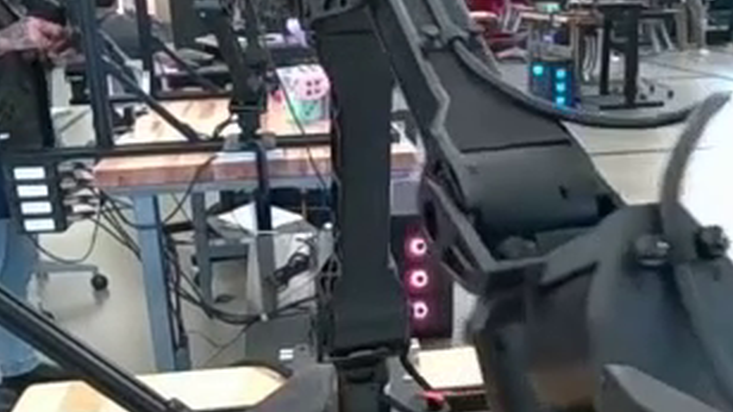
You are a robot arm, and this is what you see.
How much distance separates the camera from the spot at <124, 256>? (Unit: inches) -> 133.4 in
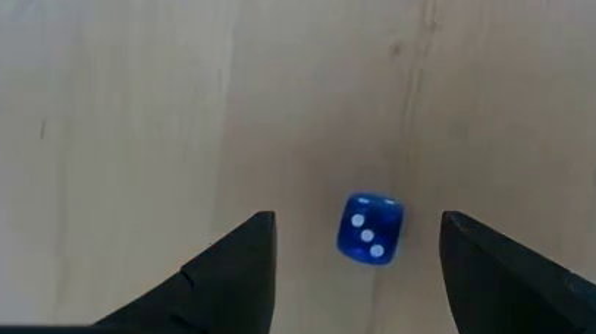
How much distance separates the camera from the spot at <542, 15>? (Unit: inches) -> 4.3 in
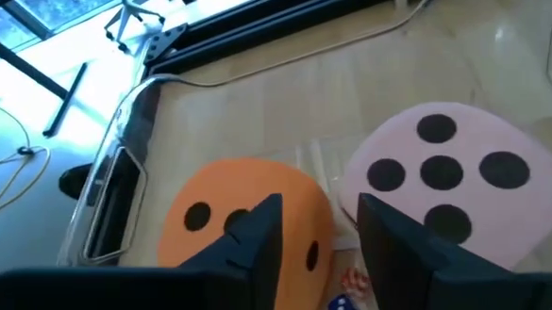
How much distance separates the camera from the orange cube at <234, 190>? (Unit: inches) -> 5.9 in
